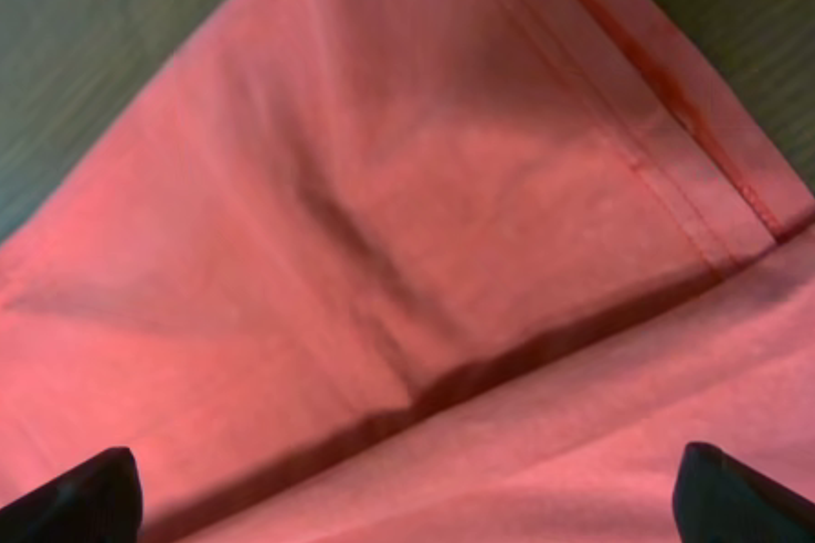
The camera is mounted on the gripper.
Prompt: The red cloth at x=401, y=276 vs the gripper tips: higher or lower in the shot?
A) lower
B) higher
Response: B

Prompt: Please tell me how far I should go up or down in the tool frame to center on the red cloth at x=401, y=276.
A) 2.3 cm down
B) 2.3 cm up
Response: A

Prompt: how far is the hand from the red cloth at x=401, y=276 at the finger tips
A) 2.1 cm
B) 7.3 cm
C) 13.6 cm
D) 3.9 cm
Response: C

